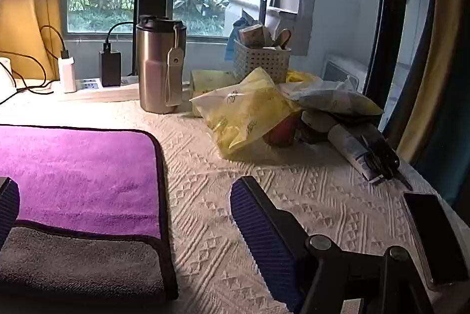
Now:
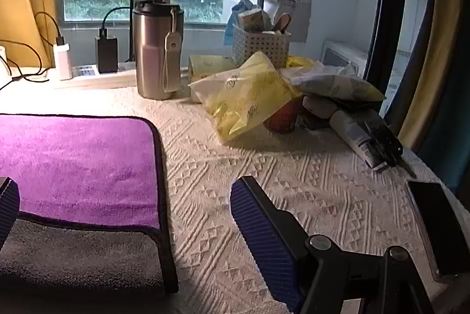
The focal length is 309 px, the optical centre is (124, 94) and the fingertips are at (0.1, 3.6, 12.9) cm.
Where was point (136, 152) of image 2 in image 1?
[138, 164]
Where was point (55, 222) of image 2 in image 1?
[60, 230]
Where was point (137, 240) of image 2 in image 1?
[139, 249]
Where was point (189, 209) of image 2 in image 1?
[189, 220]
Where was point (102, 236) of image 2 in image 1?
[105, 245]
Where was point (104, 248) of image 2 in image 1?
[106, 256]
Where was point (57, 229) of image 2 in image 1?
[62, 237]
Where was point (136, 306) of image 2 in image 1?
[137, 312]
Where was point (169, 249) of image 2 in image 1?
[169, 258]
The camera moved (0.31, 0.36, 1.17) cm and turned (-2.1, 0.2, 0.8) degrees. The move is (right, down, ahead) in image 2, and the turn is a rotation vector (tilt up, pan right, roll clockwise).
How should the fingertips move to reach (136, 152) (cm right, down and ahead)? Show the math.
Match in image 1: (138, 164)
Lens distortion: small
With the camera's turn undone = (138, 164) rotated by (2.1, -0.2, -0.8) degrees = (138, 152)
Parallax in x = 138 - 136 = 2 px, too small to triangulate
Depth ≈ 39.3 cm
Right of the camera = (x - centre x) · depth / focal length = (136 - 124) · 39.3 / 309 = 1.5 cm
Down from the camera = (y - centre y) · depth / focal length = (152 - 94) · 39.3 / 309 = 7.4 cm
Offset = (right, down, depth) - fingertips = (1.5, 7.4, 39.3) - (0.1, 3.6, 12.9) = (1.4, 3.8, 26.4) cm
Between the fingers? no
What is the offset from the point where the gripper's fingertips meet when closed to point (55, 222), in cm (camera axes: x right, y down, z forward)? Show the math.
Match in image 1: (60, 230)
Lens distortion: too large to triangulate
Depth ≈ 27.1 cm
Right of the camera ≈ -6.5 cm
Down from the camera ≈ 12.1 cm
Offset = (right, down, depth) - fingertips = (-6.5, 12.1, 27.1) - (0.1, 3.6, 12.9) = (-6.6, 8.5, 14.2) cm
Between the fingers? no
